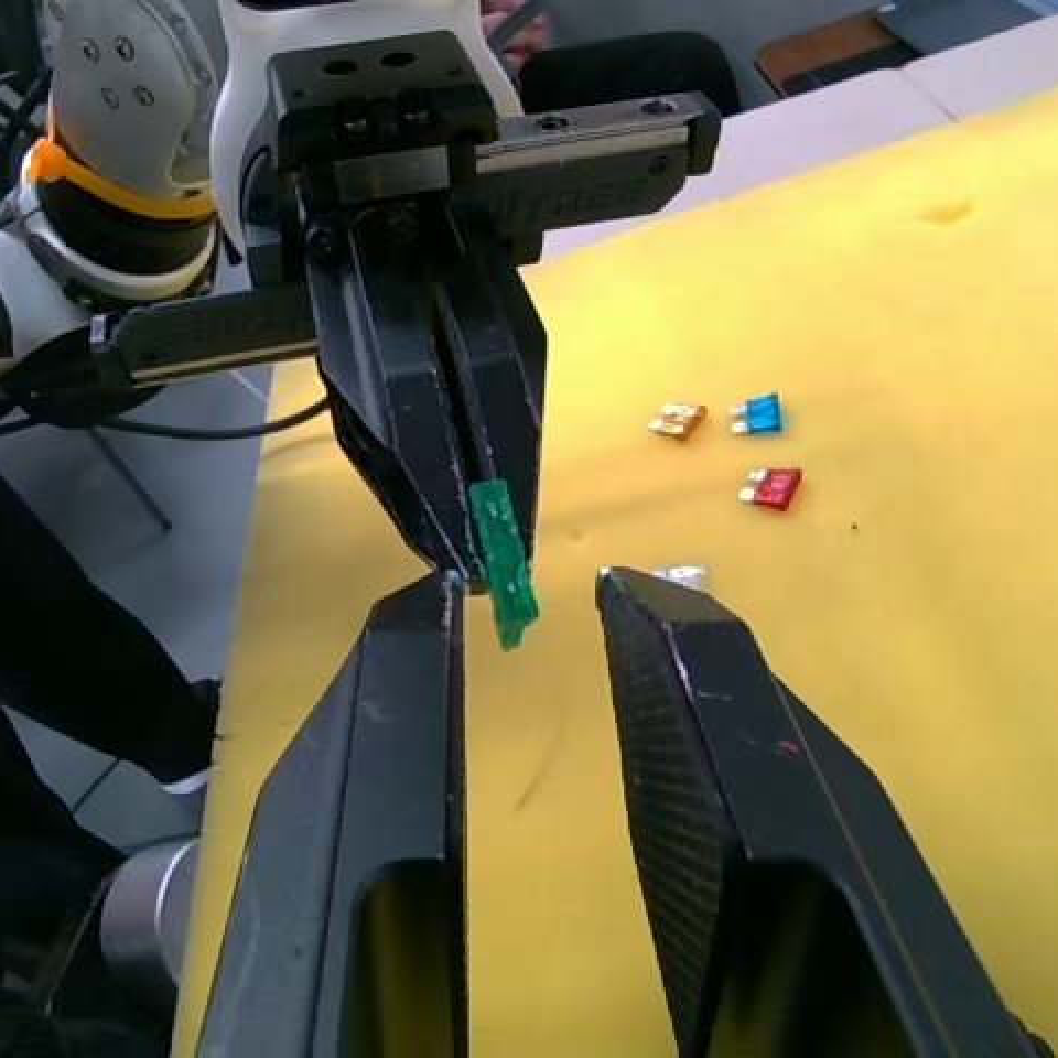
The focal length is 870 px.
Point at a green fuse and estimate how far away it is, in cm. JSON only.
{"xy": [505, 560], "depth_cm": 10.5}
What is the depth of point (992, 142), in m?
0.444
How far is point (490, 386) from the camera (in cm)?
12.3
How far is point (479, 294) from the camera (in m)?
0.140
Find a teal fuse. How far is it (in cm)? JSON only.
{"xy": [759, 417], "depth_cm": 35.7}
